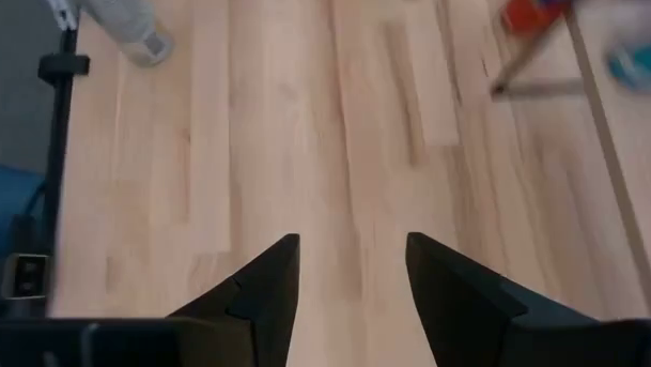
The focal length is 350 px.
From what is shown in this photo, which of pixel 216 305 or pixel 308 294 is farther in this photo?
pixel 308 294

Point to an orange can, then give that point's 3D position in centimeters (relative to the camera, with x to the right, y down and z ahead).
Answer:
(536, 8), at (24.2, -20.1, 39.5)

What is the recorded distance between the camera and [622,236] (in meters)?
0.386

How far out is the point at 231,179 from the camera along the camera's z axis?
0.400m

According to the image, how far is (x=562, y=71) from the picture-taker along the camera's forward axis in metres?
0.436

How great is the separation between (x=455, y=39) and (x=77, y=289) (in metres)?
0.537

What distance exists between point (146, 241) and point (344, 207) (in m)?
0.224

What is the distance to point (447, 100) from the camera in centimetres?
42.5

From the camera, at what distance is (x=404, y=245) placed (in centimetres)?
38.2

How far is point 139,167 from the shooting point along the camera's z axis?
1.323ft

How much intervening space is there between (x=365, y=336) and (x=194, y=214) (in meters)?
0.230

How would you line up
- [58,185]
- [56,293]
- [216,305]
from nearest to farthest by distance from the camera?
[216,305] → [56,293] → [58,185]

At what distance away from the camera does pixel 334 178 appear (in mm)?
401

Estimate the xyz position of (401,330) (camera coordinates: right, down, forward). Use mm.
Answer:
(80, 154, 361)

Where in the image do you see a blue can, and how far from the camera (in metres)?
[638,64], 0.248 metres

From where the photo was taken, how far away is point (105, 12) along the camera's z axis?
1.119ft

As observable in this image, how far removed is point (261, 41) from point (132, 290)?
333 mm

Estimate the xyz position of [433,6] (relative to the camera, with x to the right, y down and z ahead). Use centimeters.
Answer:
(14.3, -23.4, 45.8)
